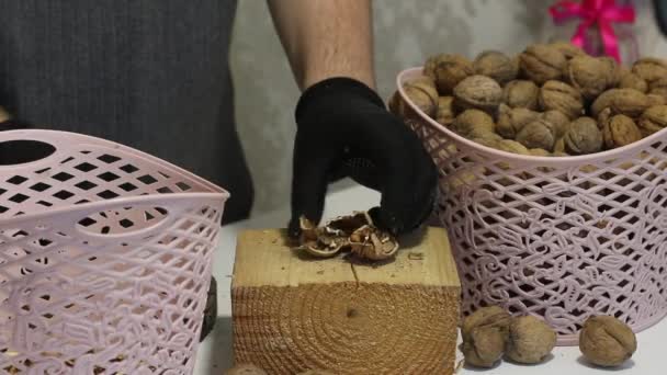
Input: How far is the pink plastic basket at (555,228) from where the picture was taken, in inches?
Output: 37.7
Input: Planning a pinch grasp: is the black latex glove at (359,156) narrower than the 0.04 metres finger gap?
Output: No.
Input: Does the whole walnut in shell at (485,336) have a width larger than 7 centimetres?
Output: No.
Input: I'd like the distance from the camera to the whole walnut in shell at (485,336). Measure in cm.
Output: 94.5
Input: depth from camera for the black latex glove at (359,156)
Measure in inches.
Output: 37.7
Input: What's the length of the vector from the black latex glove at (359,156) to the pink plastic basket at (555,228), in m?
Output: 0.140
